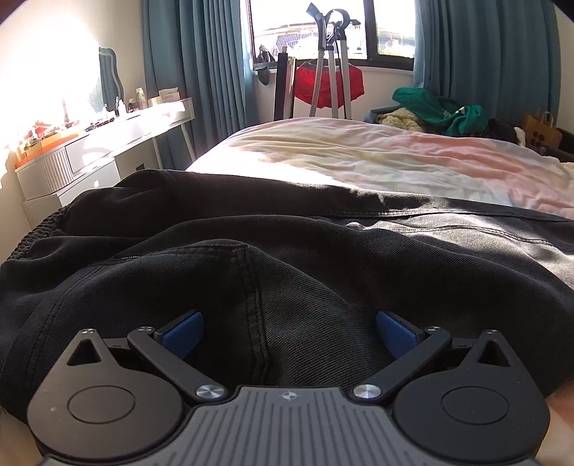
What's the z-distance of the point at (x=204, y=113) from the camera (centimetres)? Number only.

163.0

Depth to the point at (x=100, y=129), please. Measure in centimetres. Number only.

85.3

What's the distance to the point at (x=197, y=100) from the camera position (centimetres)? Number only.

158.6

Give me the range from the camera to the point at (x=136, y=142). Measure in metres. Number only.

1.106

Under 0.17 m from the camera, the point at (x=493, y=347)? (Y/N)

Y

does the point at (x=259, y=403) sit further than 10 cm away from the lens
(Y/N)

N

